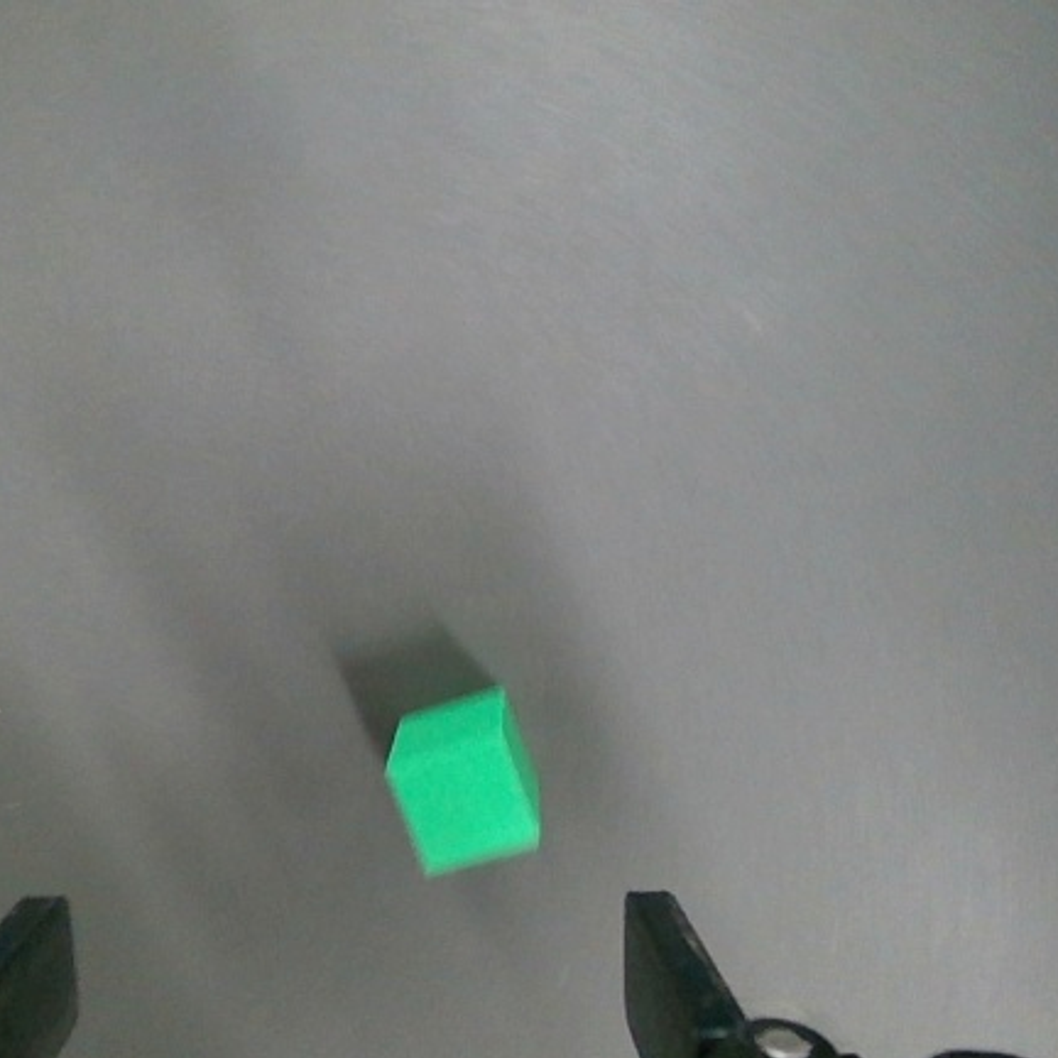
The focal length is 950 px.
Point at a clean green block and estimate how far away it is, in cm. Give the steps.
Location: (461, 772)
Endpoints: (440, 706), (487, 861)
Apparent size = sqrt((487 - 440)**2 + (861 - 706)**2) = 162 px
True size ~ 4.7 cm
Depth = focal length * true size / apparent size = 950 * 4.7 / 162 = 27.6 cm
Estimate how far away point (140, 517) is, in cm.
28.9
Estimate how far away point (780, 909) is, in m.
0.30
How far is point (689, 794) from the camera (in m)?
0.29
